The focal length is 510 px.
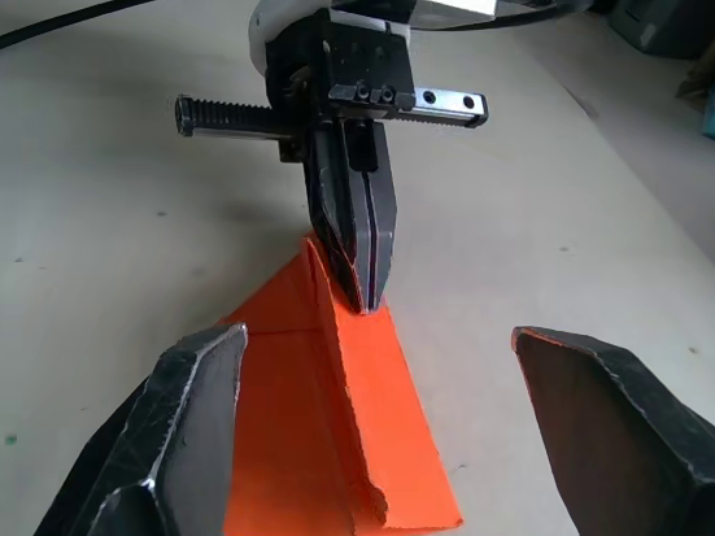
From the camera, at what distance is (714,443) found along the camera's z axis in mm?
62

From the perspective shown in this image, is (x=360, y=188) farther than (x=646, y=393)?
Yes

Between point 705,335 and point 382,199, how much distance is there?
0.589 feet

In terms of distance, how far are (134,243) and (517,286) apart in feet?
0.552

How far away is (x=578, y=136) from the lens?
361mm

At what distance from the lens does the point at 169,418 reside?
0.064 meters

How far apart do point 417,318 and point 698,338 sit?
145 millimetres

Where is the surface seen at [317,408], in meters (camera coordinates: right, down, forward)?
(-0.013, 0.047, 0.168)

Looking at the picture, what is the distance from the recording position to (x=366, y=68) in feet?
0.578

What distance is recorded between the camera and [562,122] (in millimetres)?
370

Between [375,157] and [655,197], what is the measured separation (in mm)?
230

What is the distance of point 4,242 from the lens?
7.28 inches

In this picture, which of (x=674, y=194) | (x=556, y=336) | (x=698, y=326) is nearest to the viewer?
(x=556, y=336)

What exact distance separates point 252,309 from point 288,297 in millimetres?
14

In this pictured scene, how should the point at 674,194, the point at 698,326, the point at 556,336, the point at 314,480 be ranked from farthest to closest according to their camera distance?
the point at 674,194, the point at 698,326, the point at 314,480, the point at 556,336

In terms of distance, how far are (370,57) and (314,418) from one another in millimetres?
124

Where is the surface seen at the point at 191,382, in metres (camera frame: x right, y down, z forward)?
(-0.023, 0.016, 0.070)

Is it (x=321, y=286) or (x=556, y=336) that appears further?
(x=321, y=286)

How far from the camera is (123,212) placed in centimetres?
21.0

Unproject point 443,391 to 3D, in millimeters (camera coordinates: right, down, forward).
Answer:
(32, 46, 188)

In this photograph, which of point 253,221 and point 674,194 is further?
point 674,194

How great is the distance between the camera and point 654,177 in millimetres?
348

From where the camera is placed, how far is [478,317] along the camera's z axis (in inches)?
8.62
